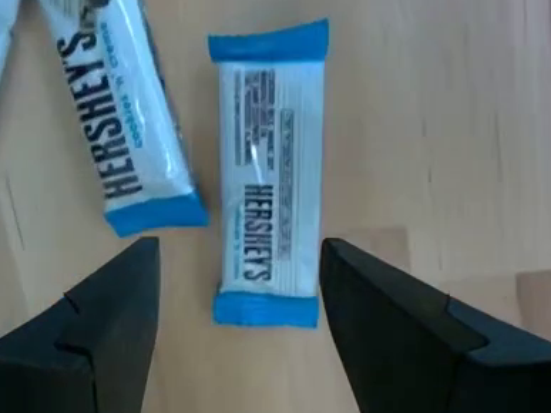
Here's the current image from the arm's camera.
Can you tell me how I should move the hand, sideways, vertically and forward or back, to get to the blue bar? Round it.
1 cm right; 1 cm up; 3 cm forward.
